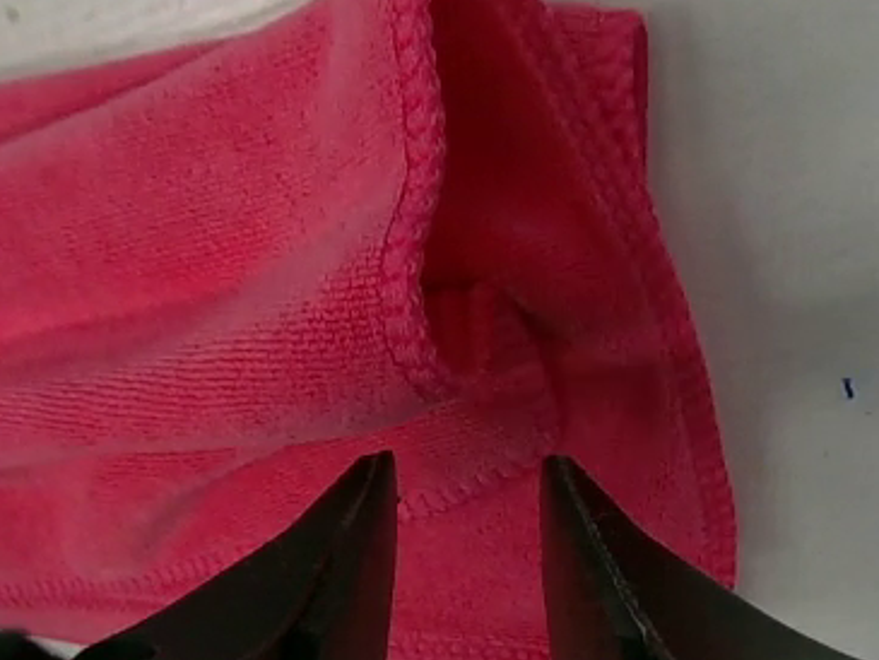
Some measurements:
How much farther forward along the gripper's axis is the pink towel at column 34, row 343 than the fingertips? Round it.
4 cm
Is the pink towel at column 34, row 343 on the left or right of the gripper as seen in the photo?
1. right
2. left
2. left
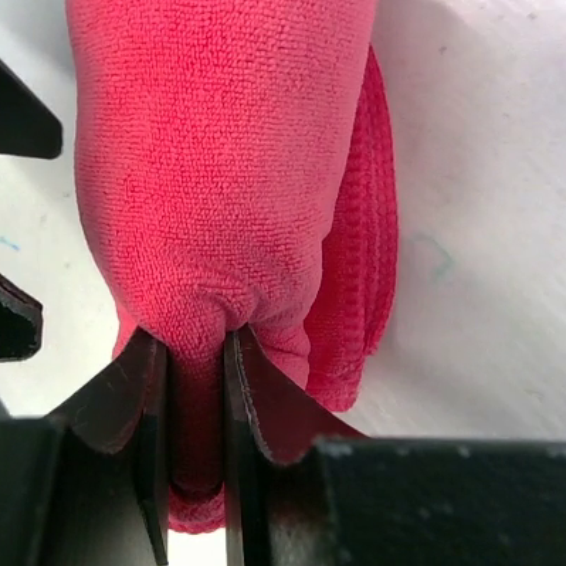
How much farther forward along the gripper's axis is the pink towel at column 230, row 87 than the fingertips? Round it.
1 cm
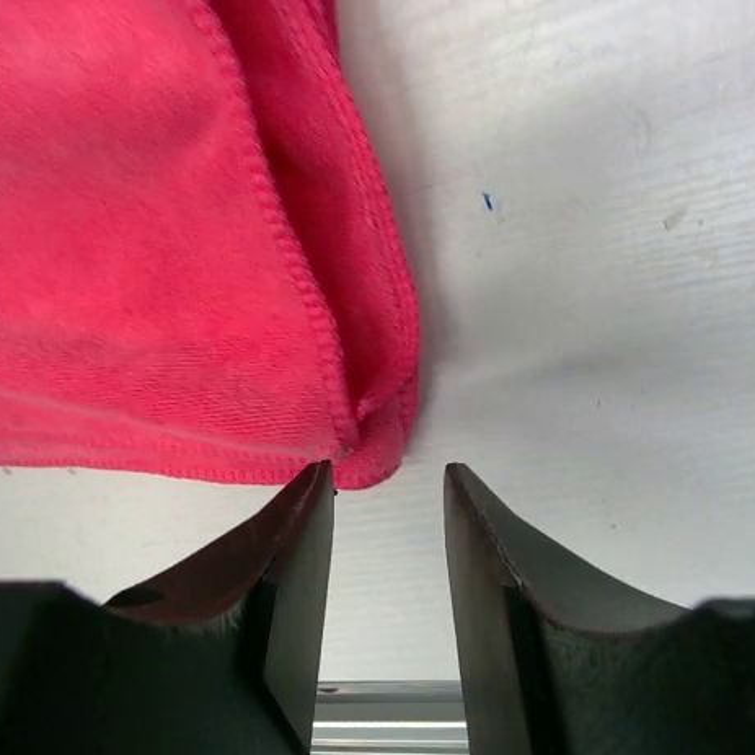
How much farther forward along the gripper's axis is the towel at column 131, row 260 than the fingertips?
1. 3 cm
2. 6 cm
2. 6 cm
